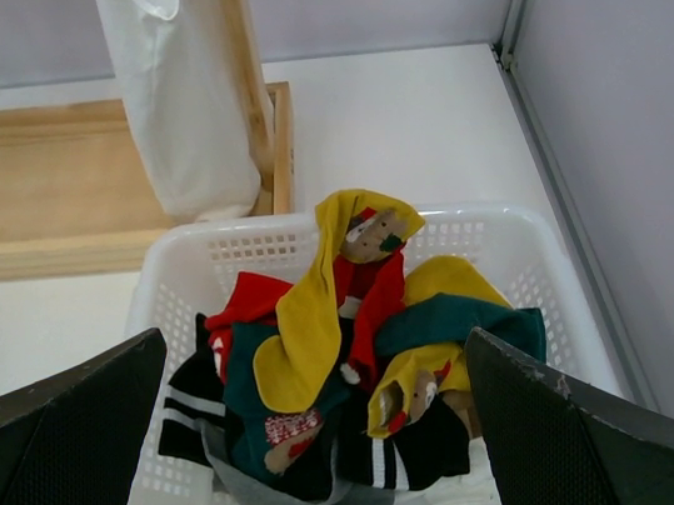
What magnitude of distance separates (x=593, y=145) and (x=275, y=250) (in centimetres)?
37.6

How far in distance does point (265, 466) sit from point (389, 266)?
0.186 m

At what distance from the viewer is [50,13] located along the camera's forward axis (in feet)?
2.242

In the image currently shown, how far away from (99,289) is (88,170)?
0.186 metres

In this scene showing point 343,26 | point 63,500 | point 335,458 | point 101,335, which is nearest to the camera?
point 63,500

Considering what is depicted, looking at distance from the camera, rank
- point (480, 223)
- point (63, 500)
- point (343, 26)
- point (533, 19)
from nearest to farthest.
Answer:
point (63, 500), point (480, 223), point (533, 19), point (343, 26)

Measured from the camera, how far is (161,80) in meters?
0.346

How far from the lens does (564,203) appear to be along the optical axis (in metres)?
0.581

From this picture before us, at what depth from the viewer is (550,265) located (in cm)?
39.5

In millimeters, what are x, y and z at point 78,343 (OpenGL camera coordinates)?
(-264, -93, -488)

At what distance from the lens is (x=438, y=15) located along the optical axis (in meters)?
0.727

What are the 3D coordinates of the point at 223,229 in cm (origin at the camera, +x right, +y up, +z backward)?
(-10.0, 2.0, -43.1)

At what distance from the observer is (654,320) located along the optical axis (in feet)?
1.528

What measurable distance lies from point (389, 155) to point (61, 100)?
49.4cm

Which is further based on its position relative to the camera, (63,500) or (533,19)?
(533,19)

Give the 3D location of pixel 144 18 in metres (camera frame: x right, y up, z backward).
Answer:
(-0.120, 0.146, -0.305)

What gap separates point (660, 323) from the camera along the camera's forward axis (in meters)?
0.456

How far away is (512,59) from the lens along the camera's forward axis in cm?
74.5

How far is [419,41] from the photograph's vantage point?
757 mm

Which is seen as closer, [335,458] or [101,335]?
[335,458]

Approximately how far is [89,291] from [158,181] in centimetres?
17.6

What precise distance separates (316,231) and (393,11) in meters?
0.446

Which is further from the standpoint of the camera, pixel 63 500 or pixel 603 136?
pixel 603 136
